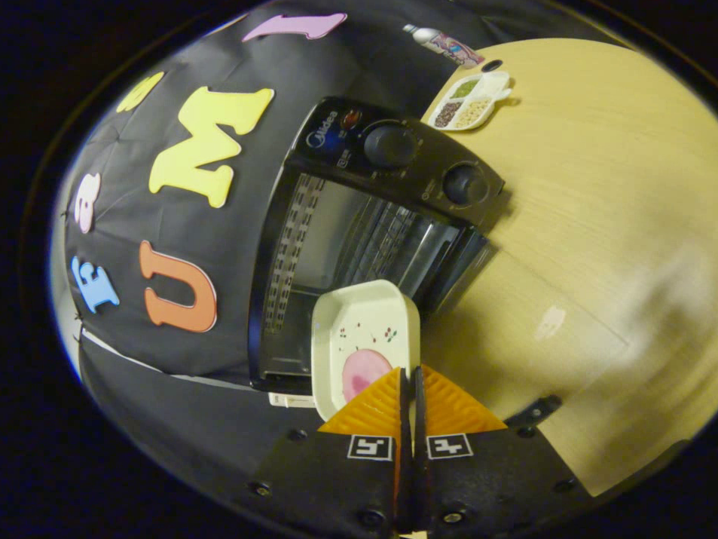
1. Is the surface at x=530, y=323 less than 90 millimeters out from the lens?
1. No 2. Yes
1
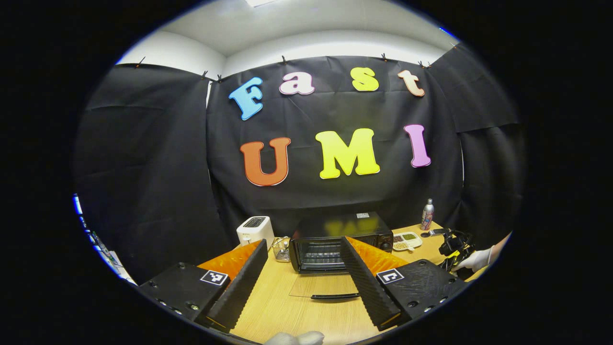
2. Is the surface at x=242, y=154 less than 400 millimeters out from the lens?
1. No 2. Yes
1
